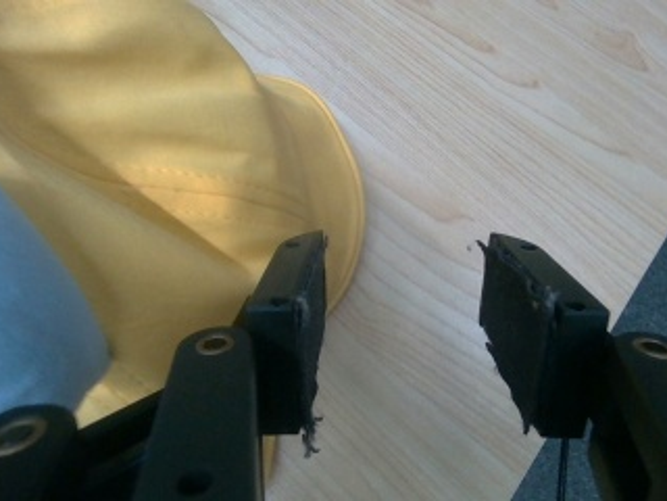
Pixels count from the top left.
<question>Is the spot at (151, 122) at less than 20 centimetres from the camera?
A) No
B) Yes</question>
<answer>B</answer>
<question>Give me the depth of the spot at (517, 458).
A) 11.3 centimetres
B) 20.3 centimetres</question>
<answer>B</answer>
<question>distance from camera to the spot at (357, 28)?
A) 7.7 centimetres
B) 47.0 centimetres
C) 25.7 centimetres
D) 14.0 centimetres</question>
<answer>C</answer>
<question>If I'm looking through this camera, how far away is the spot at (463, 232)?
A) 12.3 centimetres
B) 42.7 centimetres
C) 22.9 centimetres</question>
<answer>C</answer>
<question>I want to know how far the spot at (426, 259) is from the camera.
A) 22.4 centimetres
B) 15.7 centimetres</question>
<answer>A</answer>
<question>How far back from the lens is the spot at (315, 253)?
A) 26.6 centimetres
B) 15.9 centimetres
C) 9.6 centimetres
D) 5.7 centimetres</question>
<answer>C</answer>
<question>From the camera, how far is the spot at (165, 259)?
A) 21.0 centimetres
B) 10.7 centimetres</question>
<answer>B</answer>
